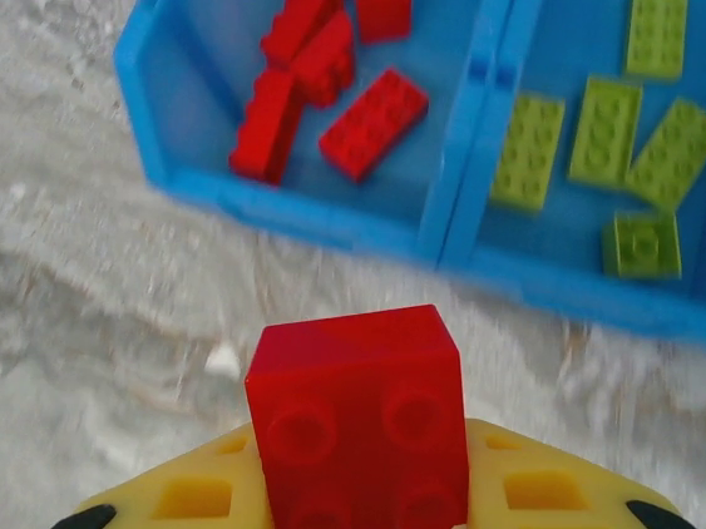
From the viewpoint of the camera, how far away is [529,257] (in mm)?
277

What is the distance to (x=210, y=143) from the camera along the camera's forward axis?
10.83 inches

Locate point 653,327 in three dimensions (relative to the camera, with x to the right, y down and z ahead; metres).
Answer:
(0.142, 0.030, 0.227)

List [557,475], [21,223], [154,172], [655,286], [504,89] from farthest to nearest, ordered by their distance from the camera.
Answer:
[21,223], [655,286], [154,172], [504,89], [557,475]

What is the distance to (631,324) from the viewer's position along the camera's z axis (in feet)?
0.758

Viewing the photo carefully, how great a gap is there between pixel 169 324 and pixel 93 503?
239mm

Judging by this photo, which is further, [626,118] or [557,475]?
[626,118]

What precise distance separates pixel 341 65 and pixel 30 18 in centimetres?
23.9

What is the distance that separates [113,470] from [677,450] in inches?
12.10

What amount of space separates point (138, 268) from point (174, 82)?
124mm

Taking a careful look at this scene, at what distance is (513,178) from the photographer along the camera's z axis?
26.8 cm

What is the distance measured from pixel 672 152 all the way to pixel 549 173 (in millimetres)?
68

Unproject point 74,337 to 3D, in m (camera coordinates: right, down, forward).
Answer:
(-0.167, 0.044, 0.295)

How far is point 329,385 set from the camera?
68 millimetres

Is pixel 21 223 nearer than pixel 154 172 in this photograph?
No

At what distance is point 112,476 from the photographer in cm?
27.5

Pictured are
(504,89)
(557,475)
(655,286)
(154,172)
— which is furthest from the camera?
(655,286)

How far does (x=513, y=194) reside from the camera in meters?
0.266

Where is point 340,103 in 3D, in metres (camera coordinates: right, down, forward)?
(-0.008, -0.101, 0.308)

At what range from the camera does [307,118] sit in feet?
1.010

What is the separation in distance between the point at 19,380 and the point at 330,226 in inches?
8.43

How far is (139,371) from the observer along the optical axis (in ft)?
0.941
